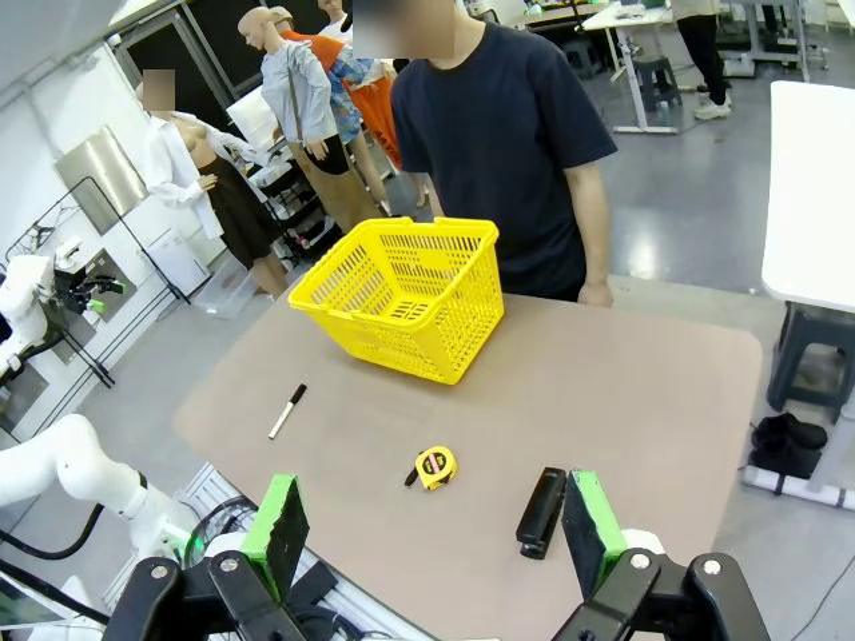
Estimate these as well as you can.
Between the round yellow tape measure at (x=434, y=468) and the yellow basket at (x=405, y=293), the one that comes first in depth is the round yellow tape measure.
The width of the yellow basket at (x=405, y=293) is 15 in.
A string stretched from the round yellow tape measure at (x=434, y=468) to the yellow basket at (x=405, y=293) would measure 18 in.
